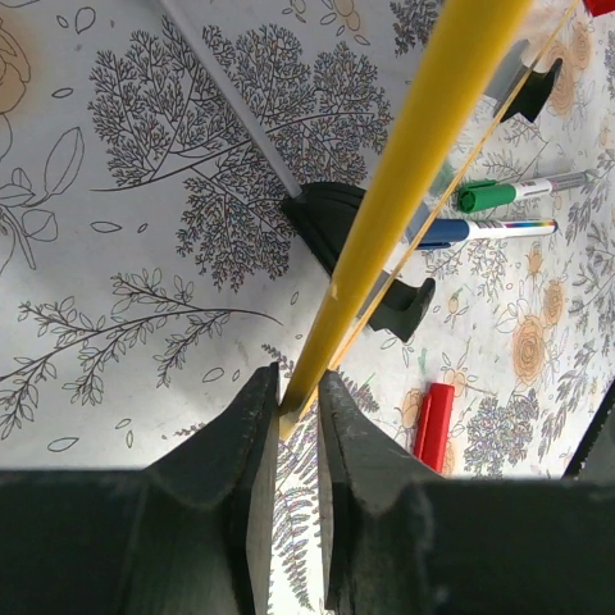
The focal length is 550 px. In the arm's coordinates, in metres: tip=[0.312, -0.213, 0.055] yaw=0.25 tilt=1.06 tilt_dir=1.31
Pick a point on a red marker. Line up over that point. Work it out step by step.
Red marker: at (434, 415)
Going straight down, the gripper lands at: (206, 368)
Gap right in the image: about 0.122 m
Gap up in the image: about -0.030 m
Image right, in the arm's axes = (cos(yaw), sin(yaw)) = (cos(0.25), sin(0.25)) = (0.969, 0.247)
Image up, in the arm's axes = (-sin(yaw), cos(yaw)) = (-0.247, 0.969)
Move = gap right * image right + gap up * image up = 0.122 * (0.969, 0.247) + (-0.030) * (-0.247, 0.969) = (0.126, 0.001) m
Target = tip + move = (0.312, -0.213) + (0.126, 0.001) = (0.438, -0.212) m
Distance to move = sqrt(0.126^2 + 0.001^2) = 0.126 m
Already lined up (within 0.02 m)? 0.126 >= 0.02, so no
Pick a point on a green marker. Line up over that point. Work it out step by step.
Green marker: at (483, 195)
Going straight down, the gripper lands at: (206, 368)
Gap right in the image: about 0.152 m
Gap up in the image: about 0.077 m
Image right, in the arm's axes = (cos(yaw), sin(yaw)) = (cos(0.25), sin(0.25)) = (0.969, 0.247)
Image up, in the arm's axes = (-sin(yaw), cos(yaw)) = (-0.247, 0.969)
Move = gap right * image right + gap up * image up = 0.152 * (0.969, 0.247) + 0.077 * (-0.247, 0.969) = (0.128, 0.112) m
Target = tip + move = (0.312, -0.213) + (0.128, 0.112) = (0.440, -0.101) m
Distance to move = sqrt(0.128^2 + 0.112^2) = 0.170 m
Already lined up (within 0.02 m)? 0.170 >= 0.02, so no
